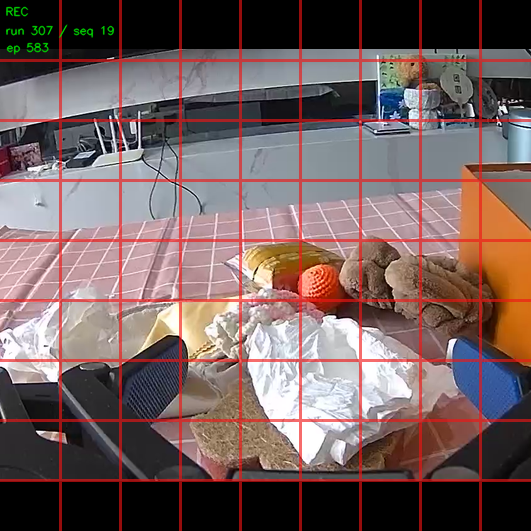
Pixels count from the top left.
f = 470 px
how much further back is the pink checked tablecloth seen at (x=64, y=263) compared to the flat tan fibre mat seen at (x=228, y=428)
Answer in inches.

13 in

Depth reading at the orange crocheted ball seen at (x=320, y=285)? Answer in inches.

16 in

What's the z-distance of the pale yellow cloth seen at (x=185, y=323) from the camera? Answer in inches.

16 in

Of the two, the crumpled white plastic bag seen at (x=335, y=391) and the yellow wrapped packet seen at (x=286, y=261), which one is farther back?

the yellow wrapped packet

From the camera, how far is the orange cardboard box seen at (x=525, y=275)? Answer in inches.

11 in

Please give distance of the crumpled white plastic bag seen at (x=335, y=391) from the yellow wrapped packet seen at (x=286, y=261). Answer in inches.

8 in

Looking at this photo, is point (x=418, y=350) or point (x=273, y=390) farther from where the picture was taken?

point (x=418, y=350)

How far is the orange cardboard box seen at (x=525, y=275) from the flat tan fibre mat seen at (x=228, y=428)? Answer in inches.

8 in

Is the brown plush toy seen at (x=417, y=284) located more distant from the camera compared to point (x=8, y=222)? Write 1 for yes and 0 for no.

0

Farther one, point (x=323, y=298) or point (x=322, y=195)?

point (x=322, y=195)

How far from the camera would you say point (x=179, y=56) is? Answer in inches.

68 in

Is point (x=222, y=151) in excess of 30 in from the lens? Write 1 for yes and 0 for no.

1

